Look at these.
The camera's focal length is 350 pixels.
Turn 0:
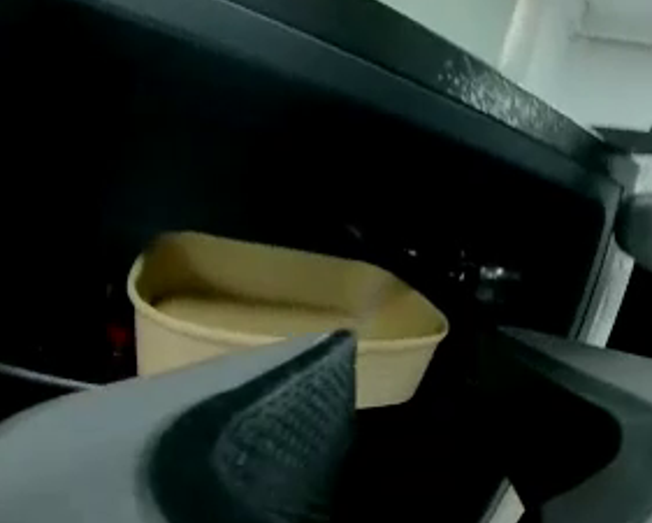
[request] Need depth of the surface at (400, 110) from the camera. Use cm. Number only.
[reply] 10
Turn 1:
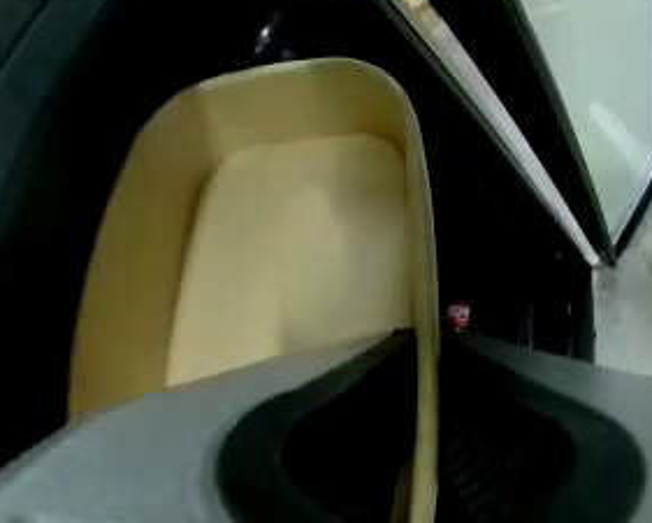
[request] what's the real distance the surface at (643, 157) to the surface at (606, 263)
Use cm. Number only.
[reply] 28
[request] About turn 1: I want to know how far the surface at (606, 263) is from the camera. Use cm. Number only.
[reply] 70
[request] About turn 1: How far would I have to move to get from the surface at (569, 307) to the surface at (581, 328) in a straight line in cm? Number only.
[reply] 6
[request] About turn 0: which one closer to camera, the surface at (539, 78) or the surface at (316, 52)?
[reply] surface at (316, 52)
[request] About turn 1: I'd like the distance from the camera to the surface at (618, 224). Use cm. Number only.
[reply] 67
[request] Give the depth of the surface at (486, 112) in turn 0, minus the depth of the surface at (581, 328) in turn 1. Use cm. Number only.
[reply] -61
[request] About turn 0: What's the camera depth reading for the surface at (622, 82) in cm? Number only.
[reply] 204
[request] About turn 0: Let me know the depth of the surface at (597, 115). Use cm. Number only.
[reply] 224
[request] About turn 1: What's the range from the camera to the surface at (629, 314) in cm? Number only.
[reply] 69
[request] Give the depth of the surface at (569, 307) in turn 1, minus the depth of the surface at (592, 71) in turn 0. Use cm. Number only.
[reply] -145
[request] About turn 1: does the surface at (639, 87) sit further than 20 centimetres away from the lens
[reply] yes
